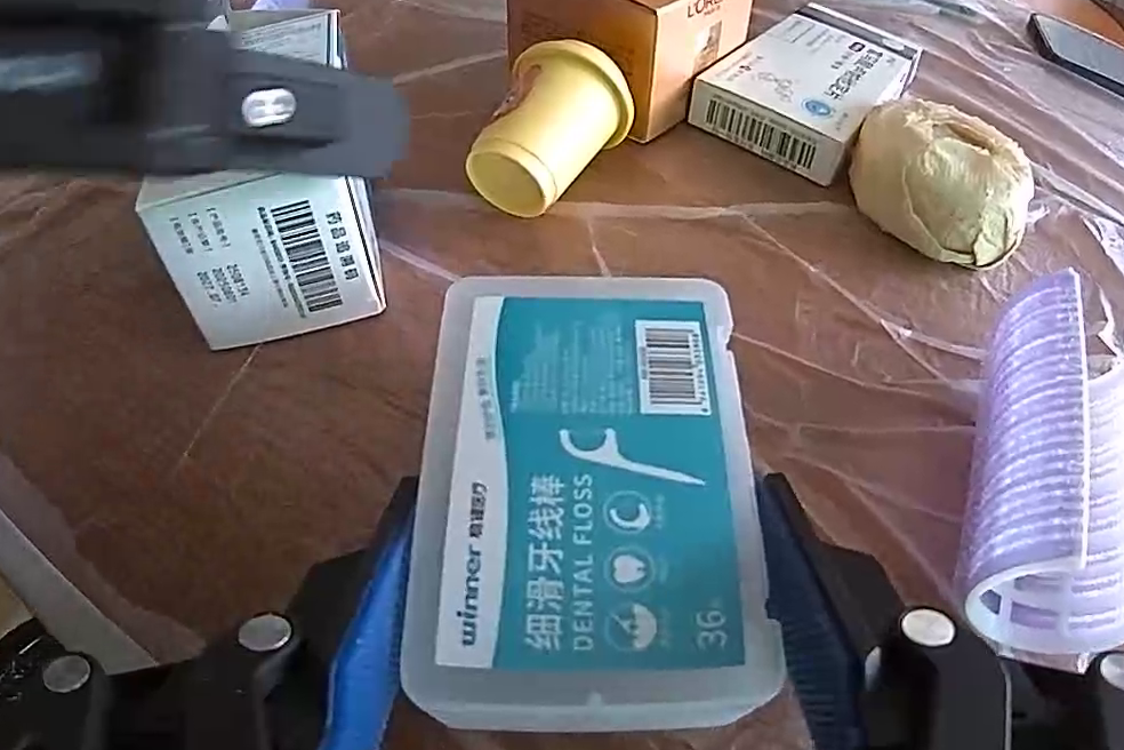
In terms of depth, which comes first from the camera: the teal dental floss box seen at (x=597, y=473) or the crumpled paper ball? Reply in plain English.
Going with the teal dental floss box.
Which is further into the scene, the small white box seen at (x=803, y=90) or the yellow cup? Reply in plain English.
I think the small white box.
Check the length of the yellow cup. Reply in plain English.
It comes to about 4.9 centimetres.
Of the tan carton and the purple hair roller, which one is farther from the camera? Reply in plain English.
That's the tan carton.
